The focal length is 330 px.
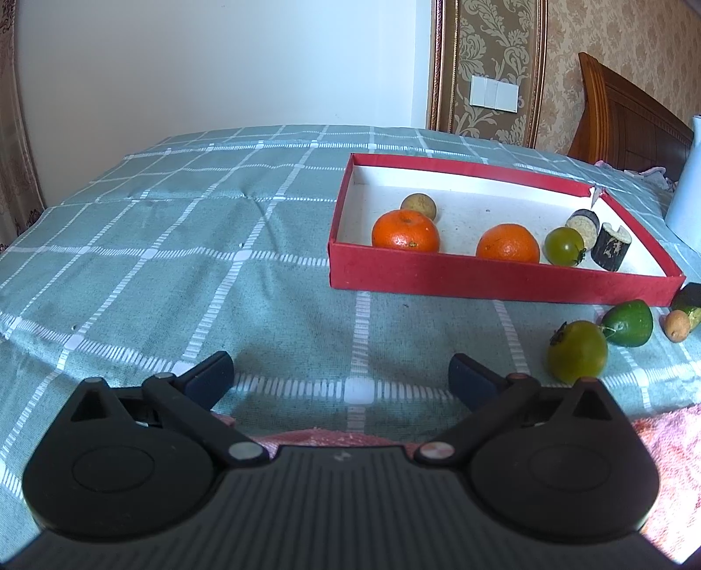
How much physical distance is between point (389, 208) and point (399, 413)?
0.661ft

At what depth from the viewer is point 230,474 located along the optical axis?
0.051 meters

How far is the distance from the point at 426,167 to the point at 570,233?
169mm

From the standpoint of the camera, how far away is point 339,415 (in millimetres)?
133

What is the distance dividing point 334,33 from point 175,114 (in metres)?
0.481

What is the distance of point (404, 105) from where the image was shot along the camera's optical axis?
2.686ft

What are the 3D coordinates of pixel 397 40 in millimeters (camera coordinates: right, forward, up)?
(151, 706, 641)

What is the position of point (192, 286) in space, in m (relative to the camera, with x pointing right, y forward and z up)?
(-0.099, 0.202, -0.006)

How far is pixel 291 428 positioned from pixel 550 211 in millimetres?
343

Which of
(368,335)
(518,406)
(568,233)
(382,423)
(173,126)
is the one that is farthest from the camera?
(173,126)

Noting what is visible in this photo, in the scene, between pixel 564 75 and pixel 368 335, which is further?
pixel 564 75

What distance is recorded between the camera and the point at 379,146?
18.50 inches

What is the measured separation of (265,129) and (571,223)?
1.868 feet

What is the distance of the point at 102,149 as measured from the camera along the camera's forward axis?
73.1 cm

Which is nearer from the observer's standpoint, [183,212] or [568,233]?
[568,233]

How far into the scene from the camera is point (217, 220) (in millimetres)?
277

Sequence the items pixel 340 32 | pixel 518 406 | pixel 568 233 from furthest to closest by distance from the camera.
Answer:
pixel 340 32, pixel 568 233, pixel 518 406

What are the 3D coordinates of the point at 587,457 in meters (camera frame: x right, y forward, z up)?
(0.051, 0.045, -0.037)

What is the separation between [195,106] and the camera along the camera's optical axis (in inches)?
29.11

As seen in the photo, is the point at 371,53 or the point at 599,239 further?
the point at 371,53

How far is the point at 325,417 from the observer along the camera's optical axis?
5.20 inches

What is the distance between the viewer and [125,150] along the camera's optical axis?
758 millimetres

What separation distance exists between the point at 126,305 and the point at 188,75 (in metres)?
0.793
